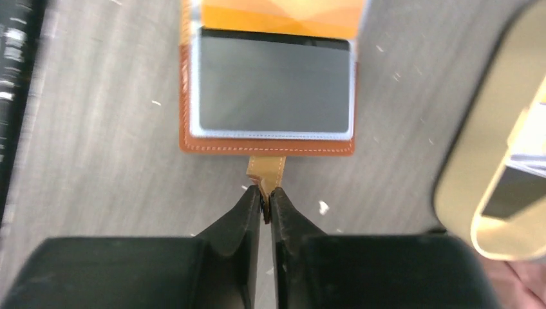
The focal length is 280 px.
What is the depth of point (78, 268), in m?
0.032
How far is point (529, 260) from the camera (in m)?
0.213
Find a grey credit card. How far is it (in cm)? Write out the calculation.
Position in the image: (273, 80)
Edge pixels: (191, 82), (353, 86)
Apparent size = sqrt((353 - 191)^2 + (86 - 82)^2) = 162 px
Physical size: about 8.7 cm
Depth = focal length * physical size / apparent size = 280 * 8.7 / 162 = 15.0 cm
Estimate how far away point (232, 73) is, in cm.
14.5
